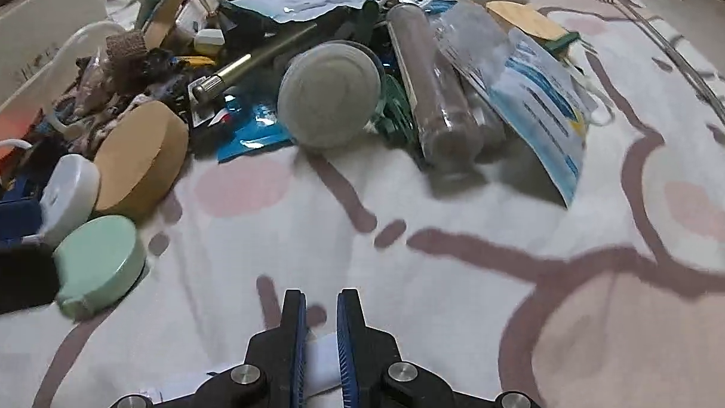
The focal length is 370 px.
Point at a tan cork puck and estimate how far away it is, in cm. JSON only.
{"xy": [144, 166], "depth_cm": 14.3}
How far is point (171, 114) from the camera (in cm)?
15.6
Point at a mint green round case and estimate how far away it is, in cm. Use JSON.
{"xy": [97, 265], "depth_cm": 11.8}
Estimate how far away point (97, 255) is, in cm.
12.2
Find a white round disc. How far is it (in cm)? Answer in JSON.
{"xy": [69, 195], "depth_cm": 14.2}
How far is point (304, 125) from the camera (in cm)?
15.0
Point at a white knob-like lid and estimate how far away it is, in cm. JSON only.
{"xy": [329, 97], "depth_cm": 14.9}
